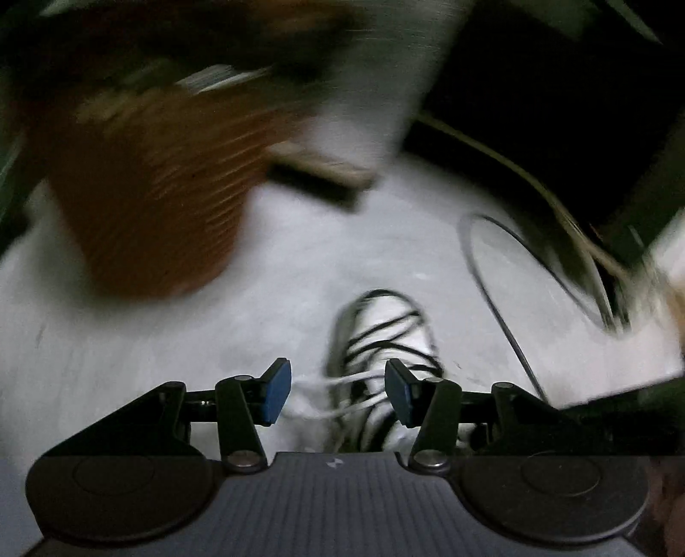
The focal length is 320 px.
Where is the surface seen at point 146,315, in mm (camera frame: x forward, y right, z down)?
(268, -184, 27)

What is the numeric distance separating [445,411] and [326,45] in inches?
7.16

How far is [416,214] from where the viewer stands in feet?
1.645

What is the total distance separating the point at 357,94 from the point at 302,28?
0.228m

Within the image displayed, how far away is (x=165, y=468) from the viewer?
51 millimetres

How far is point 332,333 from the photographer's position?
12.72 inches

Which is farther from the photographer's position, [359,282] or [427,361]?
[359,282]

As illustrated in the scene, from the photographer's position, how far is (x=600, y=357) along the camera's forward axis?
0.459m

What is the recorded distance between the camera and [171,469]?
5.1 centimetres

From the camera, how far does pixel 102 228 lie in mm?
178

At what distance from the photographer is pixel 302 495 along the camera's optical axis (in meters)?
0.050

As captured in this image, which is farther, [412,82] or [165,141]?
[412,82]

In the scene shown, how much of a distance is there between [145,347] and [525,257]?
63.4cm

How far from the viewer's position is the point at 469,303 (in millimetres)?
416

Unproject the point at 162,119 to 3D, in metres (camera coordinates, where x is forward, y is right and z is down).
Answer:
(0.130, -0.089, -0.086)

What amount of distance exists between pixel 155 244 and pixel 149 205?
42mm

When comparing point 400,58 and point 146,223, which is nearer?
point 146,223

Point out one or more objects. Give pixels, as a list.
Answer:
- orange plastic mesh wastebasket (145, 205)
